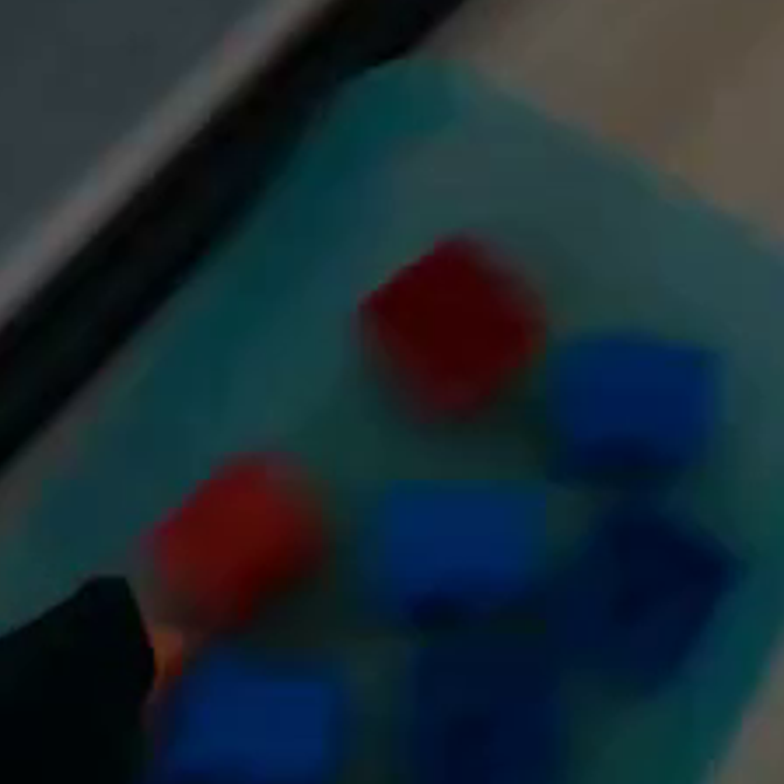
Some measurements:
From the camera's spot, on which side of the small red block at column 236, row 544 should I tell someone to look for the small blue block at column 631, row 383, left or right?
(1) right (2) left
1
To bring the small blue block at column 631, row 383 toward the small red block at column 236, row 544, should the gripper drag it rightward in the image?
(1) no (2) yes
1
Rejecting the object shown higher in the frame, which of the small red block at column 236, row 544 or the small blue block at column 631, row 383 would be chosen?
(1) the small blue block (2) the small red block
2
If y counts upward from the bottom of the image, does min(y of the small red block at column 236, row 544, y of the small blue block at column 631, row 383) equal the y of the small red block at column 236, row 544?
(1) no (2) yes
2
